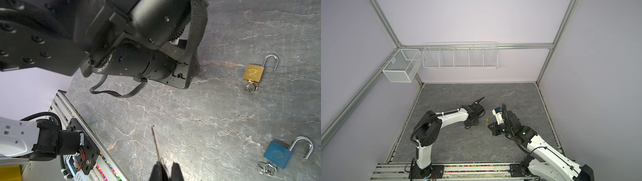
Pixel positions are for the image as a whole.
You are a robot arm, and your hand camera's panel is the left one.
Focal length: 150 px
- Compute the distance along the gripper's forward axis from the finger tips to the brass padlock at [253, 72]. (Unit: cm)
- 16.0 cm
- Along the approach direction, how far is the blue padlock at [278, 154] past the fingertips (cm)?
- 7.5 cm
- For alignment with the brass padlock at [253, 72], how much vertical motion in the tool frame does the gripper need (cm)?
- 0.2 cm up
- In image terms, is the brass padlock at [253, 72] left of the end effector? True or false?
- false
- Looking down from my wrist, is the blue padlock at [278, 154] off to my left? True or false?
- false
